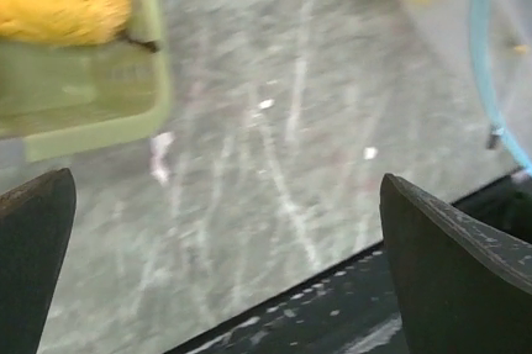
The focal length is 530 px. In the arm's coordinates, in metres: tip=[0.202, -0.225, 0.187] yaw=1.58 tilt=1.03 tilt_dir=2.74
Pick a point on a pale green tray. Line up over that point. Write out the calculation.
Pale green tray: at (62, 100)
Where the gripper would land: (60, 156)
Offset right in the image ≈ -0.001 m
Offset up in the image ≈ 0.030 m
Image right, in the arm's axes = (cos(yaw), sin(yaw)) = (cos(1.58), sin(1.58)) = (-0.009, 1.000)
Image up, in the arm's axes = (-sin(yaw), cos(yaw)) = (-1.000, -0.009)
Move = offset right × image right + offset up × image up = -0.001 × (-0.009, 1.000) + 0.030 × (-1.000, -0.009) = (-0.030, -0.001) m
Target = tip + move = (0.202, -0.225) + (-0.030, -0.001) = (0.172, -0.226) m
Distance to move = √((-0.030)² + (-0.001)²) = 0.030 m
Lined up to begin with (within 0.02 m)? 0.030 ≥ 0.02, so no
